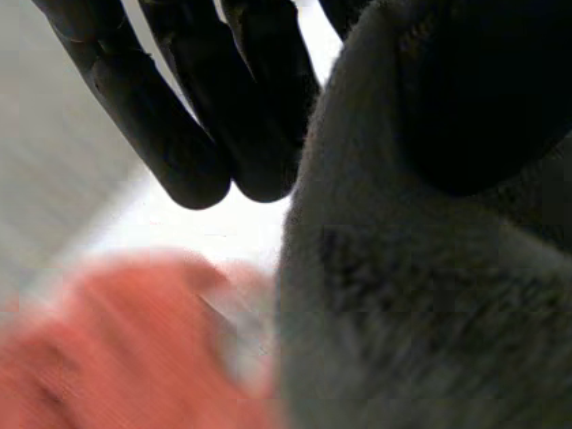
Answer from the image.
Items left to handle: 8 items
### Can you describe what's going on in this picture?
This is a close-up view from a robot's wrist, with black mechanical fingers reaching in from the top. A fuzzy dark grey fabric fills much of the right side, and a blurry orange-red cloth is at the lower left. Behind them are a bright white area and a pale grey, out-of-focus background.

### what depth is the blurred orange cloth located at x=94, y=422 at
In millimetres, please.
About 224 millimeters.

### Can you measure the spot at pixel x=90, y=289 to the blurred orange cloth located at x=94, y=422? In millimetres, please.
About 55 millimeters.

### What's the camera depth reading for the spot at pixel x=87, y=293? In millimetres, please.
About 239 millimeters.

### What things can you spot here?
Black robot fingers, fuzzy grey fabric, orange-red cloth, bright white surface

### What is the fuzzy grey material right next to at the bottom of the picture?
A blurry orange-red cloth

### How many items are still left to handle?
There are 8 items left to handle.

### Depth-wise, which is further back, the spot at pixel x=203, y=292 or the spot at pixel x=236, y=199?
The spot at pixel x=236, y=199.

